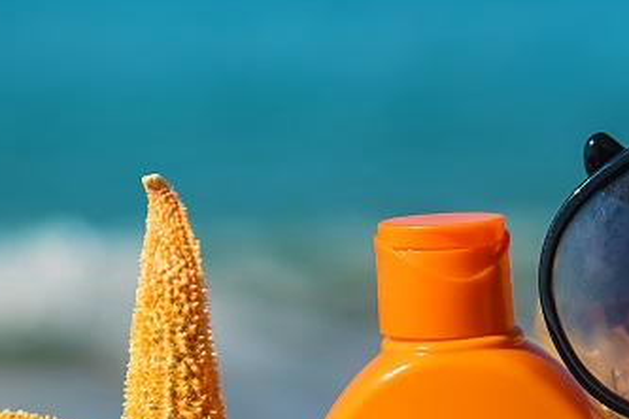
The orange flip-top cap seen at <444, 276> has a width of 1.2 inches.
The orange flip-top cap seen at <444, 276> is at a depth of 23.6 inches.
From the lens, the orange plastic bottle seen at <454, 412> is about 23.8 inches away.
